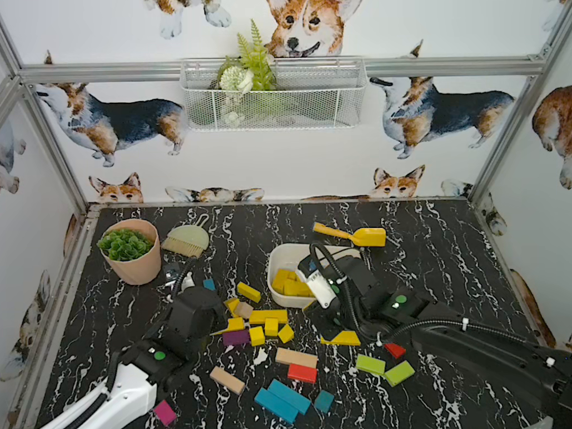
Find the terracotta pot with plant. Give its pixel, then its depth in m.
(132, 248), 0.975 m
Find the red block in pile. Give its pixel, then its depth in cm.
(296, 371), 90.4 cm
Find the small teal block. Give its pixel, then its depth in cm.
(324, 400), 85.7 cm
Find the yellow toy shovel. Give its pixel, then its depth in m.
(364, 237), 1.153 m
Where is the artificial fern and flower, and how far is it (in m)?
(245, 83), 0.828 m
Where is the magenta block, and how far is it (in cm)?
(163, 411), 85.8 cm
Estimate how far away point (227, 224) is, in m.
1.188
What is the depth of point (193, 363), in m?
0.613
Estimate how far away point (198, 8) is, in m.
0.862
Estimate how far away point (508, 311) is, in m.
1.007
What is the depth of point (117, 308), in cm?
102.3
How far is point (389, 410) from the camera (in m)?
0.860
